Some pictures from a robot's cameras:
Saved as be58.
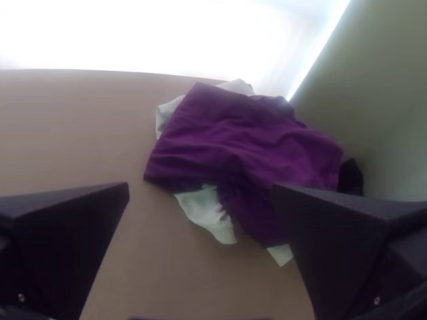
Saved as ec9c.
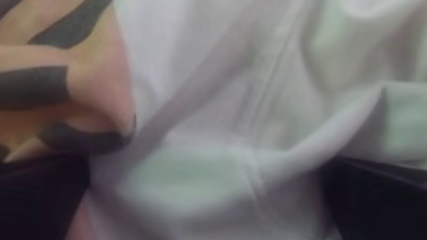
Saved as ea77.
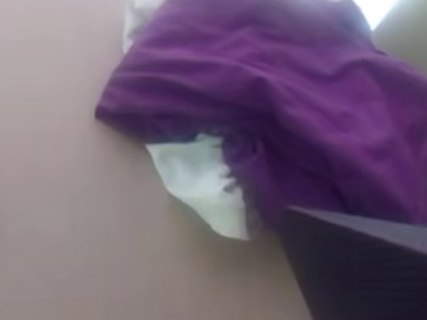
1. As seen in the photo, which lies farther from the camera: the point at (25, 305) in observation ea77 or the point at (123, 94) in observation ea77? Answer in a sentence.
Looking at the point at (25, 305) in observation ea77 and the point at (123, 94) in observation ea77, the one further back is the point at (123, 94) in observation ea77.
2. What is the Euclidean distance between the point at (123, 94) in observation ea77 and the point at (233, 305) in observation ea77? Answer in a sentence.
The straight-line distance between the point at (123, 94) in observation ea77 and the point at (233, 305) in observation ea77 is 18.7cm.
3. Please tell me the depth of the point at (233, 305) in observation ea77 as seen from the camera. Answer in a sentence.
From the lens, the point at (233, 305) in observation ea77 is about 35.1cm away.
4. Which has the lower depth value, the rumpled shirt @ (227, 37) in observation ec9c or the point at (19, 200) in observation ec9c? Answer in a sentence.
Between the rumpled shirt @ (227, 37) in observation ec9c and the point at (19, 200) in observation ec9c, the one closer to the camera is the point at (19, 200) in observation ec9c.
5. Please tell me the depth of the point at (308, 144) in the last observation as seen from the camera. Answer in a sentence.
Relative to the camera, the point at (308, 144) in the last observation sits at a depth of 33.3cm.
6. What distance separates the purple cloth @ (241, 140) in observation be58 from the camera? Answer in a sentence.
Measured from the camera, the purple cloth @ (241, 140) in observation be58 is 32.2cm away.
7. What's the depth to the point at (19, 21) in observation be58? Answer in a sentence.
The point at (19, 21) in observation be58 appears at a camera distance of 42.5cm.
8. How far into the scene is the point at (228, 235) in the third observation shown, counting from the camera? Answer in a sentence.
The point at (228, 235) in the third observation shown has a depth from the camera of 34.7cm.
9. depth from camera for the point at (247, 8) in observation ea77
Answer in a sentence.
The distance from the camera to the point at (247, 8) in observation ea77 is 40.3cm.
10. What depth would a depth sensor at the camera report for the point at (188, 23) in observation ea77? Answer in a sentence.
From the lens, the point at (188, 23) in observation ea77 is about 40.0cm away.
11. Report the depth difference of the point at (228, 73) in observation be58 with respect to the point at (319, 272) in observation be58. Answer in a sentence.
From the camera, the point at (228, 73) in observation be58 is more distant than the point at (319, 272) in observation be58 by 65.8cm.
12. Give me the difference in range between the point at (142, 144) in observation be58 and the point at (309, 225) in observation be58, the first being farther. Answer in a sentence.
Behind the point at (309, 225) in observation be58, at a greater camera distance, sits the point at (142, 144) in observation be58, by 28.4cm.
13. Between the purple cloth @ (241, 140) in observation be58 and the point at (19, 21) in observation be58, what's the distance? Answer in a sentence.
The segment joining the purple cloth @ (241, 140) in observation be58 and the point at (19, 21) in observation be58 has a length of 74.8cm.
